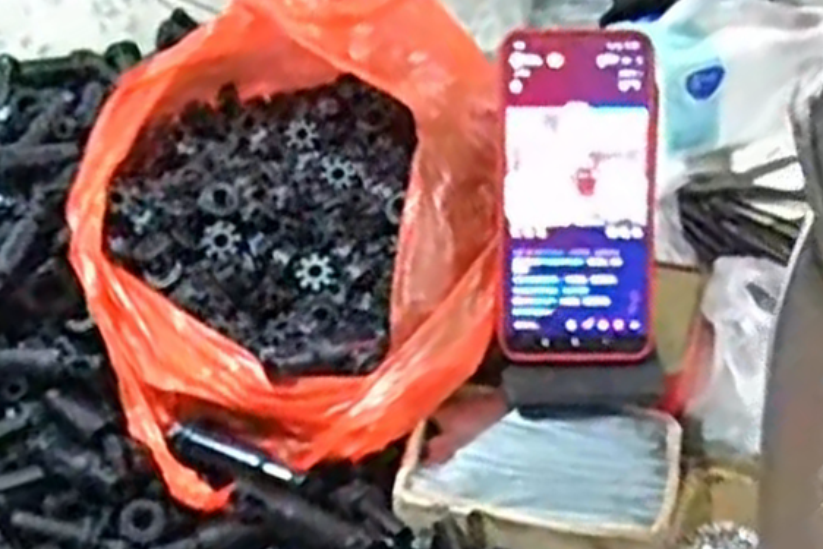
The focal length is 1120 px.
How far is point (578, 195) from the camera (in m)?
0.551
